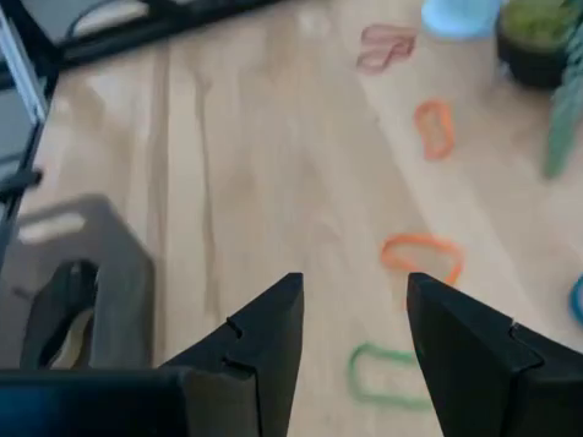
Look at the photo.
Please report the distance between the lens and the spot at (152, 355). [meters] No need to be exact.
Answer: 0.32 meters
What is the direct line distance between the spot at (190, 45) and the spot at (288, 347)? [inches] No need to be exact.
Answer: 24 inches
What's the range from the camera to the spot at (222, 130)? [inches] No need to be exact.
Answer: 18 inches
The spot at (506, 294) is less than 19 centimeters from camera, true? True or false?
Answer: false
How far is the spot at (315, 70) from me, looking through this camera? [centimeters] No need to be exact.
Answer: 48 centimeters
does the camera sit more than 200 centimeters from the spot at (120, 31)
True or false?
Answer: false
